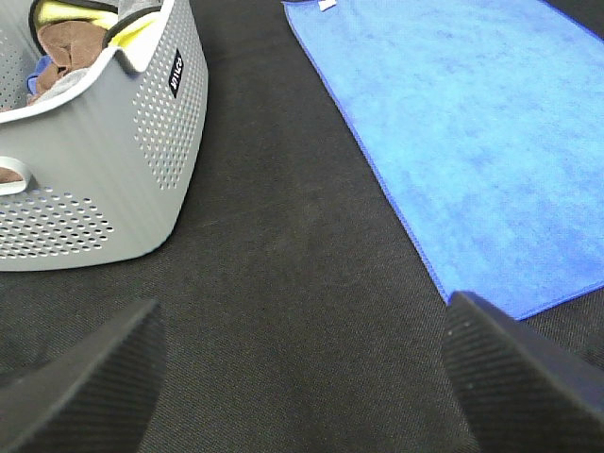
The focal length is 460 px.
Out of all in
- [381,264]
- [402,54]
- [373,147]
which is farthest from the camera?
[402,54]

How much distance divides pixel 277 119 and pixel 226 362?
299mm

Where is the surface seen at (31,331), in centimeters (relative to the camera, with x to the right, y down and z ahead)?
(-23.5, 11.0, 41.2)

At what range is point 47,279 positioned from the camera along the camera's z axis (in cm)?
44.7

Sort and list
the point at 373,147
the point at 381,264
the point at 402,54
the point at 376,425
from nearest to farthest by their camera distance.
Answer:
the point at 376,425
the point at 381,264
the point at 373,147
the point at 402,54

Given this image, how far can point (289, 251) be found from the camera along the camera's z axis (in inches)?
17.15

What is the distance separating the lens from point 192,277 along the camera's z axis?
429 millimetres

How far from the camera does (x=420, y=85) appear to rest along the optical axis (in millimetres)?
565

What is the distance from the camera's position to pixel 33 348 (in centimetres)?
40.1

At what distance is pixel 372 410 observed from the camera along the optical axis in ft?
1.107

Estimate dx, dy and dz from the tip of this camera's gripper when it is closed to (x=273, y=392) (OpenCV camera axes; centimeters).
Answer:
(-2.0, 10.9, 23.3)

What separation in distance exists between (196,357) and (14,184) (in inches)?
7.47

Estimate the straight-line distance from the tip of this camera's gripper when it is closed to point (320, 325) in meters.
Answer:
0.272

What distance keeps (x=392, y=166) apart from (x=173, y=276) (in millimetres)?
246

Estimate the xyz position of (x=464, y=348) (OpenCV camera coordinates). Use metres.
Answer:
(0.038, 0.033, 0.108)

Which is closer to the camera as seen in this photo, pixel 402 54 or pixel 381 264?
pixel 381 264

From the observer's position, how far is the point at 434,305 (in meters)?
0.384

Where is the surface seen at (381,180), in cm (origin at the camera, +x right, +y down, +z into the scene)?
(8.3, -2.6, 47.7)

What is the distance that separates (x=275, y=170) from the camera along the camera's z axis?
1.663 ft

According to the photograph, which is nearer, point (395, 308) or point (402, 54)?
point (395, 308)

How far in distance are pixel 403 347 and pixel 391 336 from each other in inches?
0.50

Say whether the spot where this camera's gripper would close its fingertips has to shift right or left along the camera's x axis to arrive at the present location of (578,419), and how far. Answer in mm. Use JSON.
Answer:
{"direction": "right", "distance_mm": 40}

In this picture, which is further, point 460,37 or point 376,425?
point 460,37

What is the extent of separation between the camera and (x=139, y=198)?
1.299 feet

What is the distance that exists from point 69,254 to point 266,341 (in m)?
0.197

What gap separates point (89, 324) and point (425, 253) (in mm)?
302

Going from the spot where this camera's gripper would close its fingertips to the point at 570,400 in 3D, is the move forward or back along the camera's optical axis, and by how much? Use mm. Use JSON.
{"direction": "back", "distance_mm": 50}
